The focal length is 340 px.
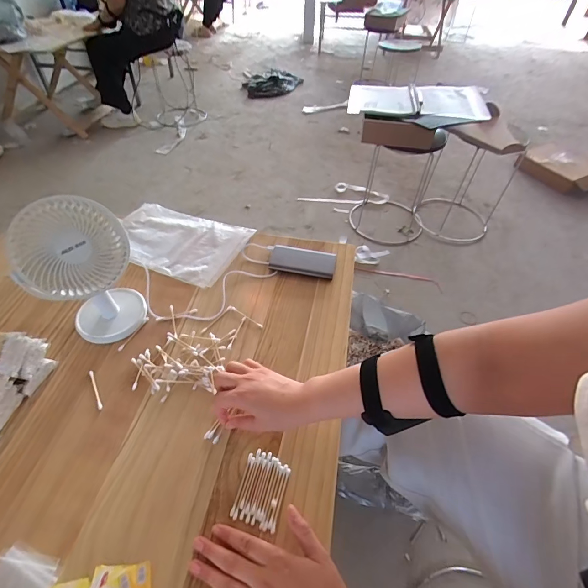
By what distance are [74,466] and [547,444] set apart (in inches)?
23.64

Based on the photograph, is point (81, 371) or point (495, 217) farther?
point (495, 217)

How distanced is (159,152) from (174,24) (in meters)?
0.933

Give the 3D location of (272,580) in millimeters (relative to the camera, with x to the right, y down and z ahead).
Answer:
(-22, 295, 348)

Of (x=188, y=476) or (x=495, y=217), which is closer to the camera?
(x=188, y=476)

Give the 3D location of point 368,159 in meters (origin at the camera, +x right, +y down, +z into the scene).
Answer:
(0.436, -0.785, 1.972)

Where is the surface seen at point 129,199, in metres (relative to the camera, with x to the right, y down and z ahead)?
(-0.811, -0.468, 1.669)

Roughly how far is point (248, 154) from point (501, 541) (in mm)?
2047

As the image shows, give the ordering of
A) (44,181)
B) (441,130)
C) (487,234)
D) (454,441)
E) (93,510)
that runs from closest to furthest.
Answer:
(93,510)
(454,441)
(441,130)
(487,234)
(44,181)

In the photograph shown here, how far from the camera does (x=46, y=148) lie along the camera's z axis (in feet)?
6.836

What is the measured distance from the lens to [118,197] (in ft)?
5.389

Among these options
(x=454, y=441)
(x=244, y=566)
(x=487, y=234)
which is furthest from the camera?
(x=487, y=234)

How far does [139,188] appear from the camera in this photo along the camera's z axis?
5.984 feet

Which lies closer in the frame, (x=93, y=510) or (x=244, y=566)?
(x=244, y=566)

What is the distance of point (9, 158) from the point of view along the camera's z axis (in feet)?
6.370

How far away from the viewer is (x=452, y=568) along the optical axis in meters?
0.792

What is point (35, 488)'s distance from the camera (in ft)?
1.375

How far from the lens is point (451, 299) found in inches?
52.32

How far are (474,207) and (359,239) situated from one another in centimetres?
64.4

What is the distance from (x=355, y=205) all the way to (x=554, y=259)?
2.979ft

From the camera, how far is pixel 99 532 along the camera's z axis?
0.391 metres

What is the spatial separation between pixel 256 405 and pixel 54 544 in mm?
267

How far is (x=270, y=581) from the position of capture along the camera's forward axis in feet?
1.140
